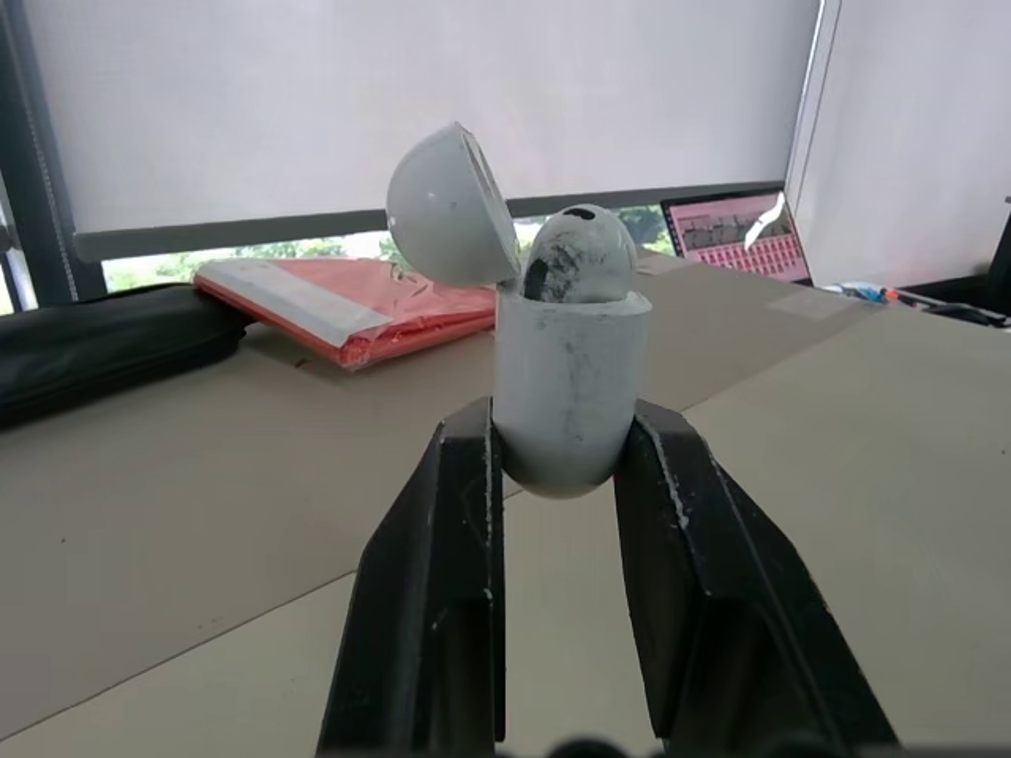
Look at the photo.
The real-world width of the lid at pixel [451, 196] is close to 1.5 centimeters.
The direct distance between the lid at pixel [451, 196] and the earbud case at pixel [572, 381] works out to 2.8 centimeters.
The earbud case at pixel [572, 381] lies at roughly 8.0 centimeters from the camera.
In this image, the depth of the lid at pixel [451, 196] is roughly 7.8 centimeters.
